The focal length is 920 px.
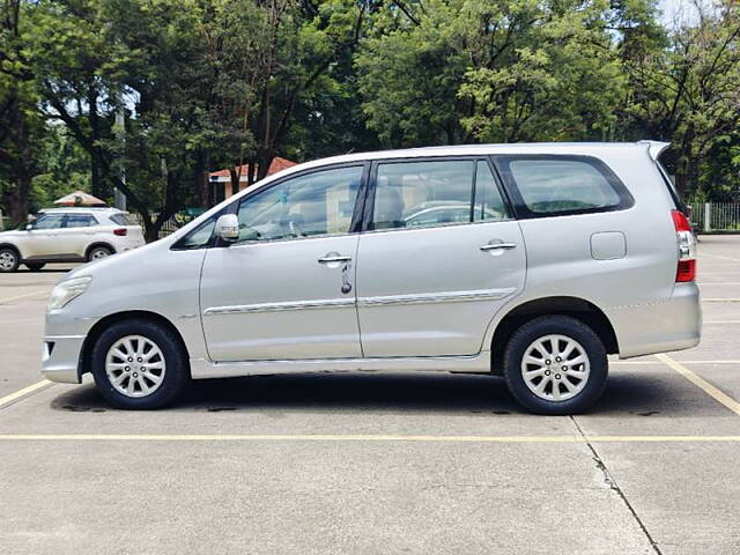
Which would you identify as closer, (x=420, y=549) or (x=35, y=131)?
(x=420, y=549)

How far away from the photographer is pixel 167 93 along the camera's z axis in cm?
3159

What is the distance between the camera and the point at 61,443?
240 inches

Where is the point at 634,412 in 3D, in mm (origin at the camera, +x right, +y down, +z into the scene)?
(1973, 1006, 6840)

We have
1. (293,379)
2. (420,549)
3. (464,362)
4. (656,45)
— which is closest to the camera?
(420,549)

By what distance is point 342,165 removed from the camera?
277 inches

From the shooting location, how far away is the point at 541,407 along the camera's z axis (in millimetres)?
6664

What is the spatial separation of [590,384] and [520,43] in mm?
27788

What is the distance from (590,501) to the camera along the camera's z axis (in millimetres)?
4719

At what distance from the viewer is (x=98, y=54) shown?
101 feet

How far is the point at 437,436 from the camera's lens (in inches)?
243

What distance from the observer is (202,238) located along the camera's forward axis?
6.98 meters

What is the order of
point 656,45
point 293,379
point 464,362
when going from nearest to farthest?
1. point 464,362
2. point 293,379
3. point 656,45

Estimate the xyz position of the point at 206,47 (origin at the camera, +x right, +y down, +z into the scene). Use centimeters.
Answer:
(-566, -794, 3169)

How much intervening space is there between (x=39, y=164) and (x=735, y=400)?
44438 millimetres

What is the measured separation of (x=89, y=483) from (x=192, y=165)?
31.1 metres

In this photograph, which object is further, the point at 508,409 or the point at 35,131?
the point at 35,131

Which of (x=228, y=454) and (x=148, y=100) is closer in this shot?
(x=228, y=454)

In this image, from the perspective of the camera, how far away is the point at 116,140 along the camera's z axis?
32.0 meters

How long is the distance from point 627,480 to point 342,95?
3859cm

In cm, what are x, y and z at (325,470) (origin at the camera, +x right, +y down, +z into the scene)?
(-26, 113, 536)

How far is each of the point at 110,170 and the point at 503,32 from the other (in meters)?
15.0

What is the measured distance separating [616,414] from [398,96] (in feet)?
92.1
